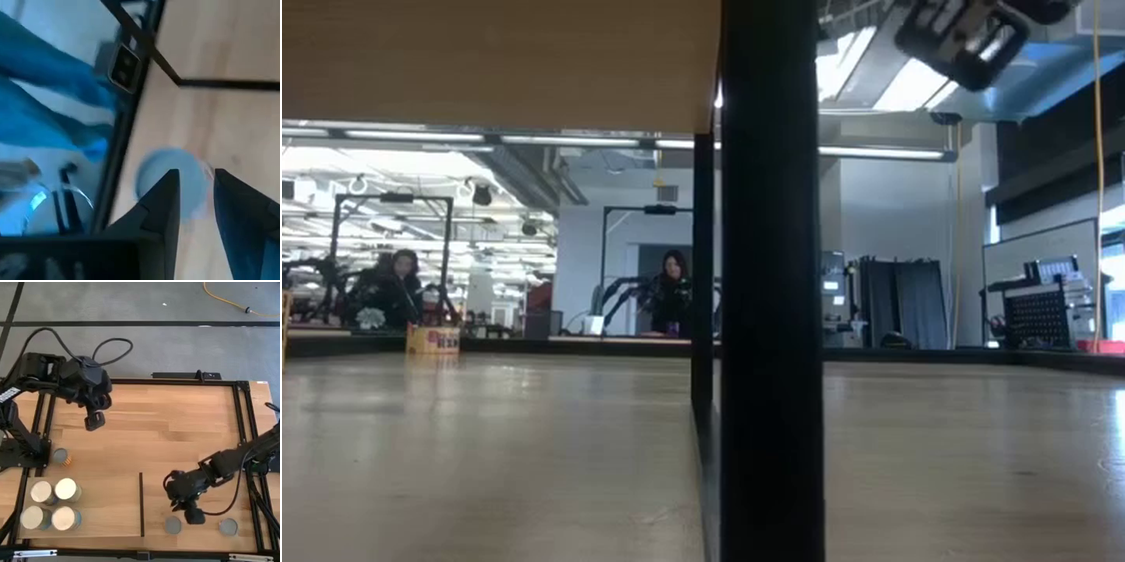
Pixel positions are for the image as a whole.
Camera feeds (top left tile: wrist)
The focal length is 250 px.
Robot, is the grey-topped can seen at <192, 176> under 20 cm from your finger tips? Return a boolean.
True
